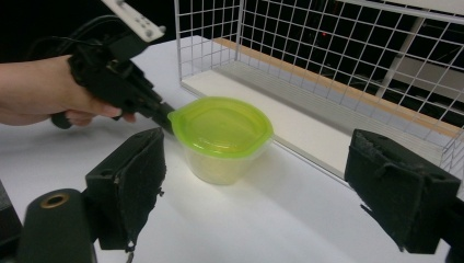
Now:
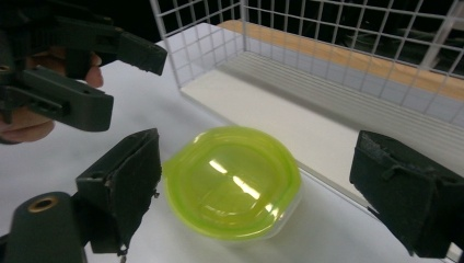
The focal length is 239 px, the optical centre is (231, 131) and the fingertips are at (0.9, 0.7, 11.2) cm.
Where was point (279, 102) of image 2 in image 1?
[265, 98]
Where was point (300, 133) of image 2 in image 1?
[280, 119]
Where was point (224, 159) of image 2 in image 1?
[218, 116]
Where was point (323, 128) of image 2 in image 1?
[298, 118]
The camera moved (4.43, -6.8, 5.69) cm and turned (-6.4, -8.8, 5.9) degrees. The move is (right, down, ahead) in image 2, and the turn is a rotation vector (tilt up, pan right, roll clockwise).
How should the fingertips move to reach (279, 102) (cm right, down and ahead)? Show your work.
Match in image 1: (265, 98)
Lens distortion: small
With the camera's turn undone = (265, 98) rotated by (6.4, 8.8, -5.9) degrees = (300, 63)
Shift in y = 63 − 102 = -39 px
Pixels from centre = 63 − 131 = -68 px
Depth = (focal length × move down − pixels from centre × move ahead) / shift = (239 × (-6.8) − (-68) × 5.69) / (-39) = (-1625.2 − (-386.92)) / (-39) = -1238.28 / (-39) = 31.8 cm
Right of the camera = (x − centre x) × depth / focal length = (279 − 231) × 31.8 / 239 = 6.4 cm
Down from the camera = (y − centre y) × depth / focal length = (102 − 131) × 31.8 / 239 = -3.9 cm
From the fingertips = (right, down, depth) − fingertips = (6.4, -3.9, 31.8) − (0.9, 0.7, 11.2) = (5.5, -4.6, 20.6) cm
Between the fingers? no
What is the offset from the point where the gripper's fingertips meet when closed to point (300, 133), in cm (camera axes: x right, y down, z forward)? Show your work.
Match in image 1: (280, 119)
Lens distortion: small
With the camera's turn undone = (280, 119) rotated by (6.4, 8.8, -5.9) degrees = (318, 84)
Shift in y = 84 − 133 = -49 px
Pixels from centre = 84 − 131 = -47 px
Depth = (focal length × move down − pixels from centre × move ahead) / shift = (239 × (-6.8) − (-47) × 5.69) / (-49) = (-1625.2 − (-267.43)) / (-49) = -1357.77 / (-49) = 27.7 cm
Right of the camera = (x − centre x) × depth / focal length = (300 − 231) × 27.7 / 239 = 8.0 cm
Down from the camera = (y − centre y) × depth / focal length = (133 − 131) × 27.7 / 239 = 0.2 cm
From the fingertips = (right, down, depth) − fingertips = (8.0, 0.2, 27.7) − (0.9, 0.7, 11.2) = (7.1, -0.5, 16.5) cm
Between the fingers? no
